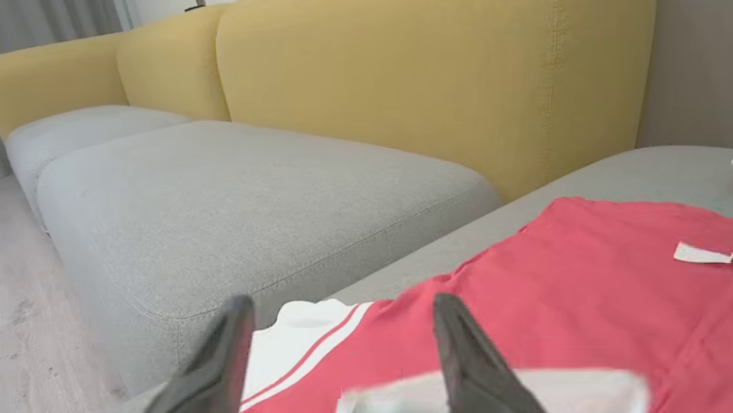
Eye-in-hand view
What's the distance from my viewpoint to the spot at pixel x=724, y=252, in mm? 327 mm
Which has the lower depth value, the spot at pixel x=48, y=292 or the spot at pixel x=725, y=313? The spot at pixel x=725, y=313
distance camera the spot at pixel x=619, y=10
I need it in mm. 718 mm
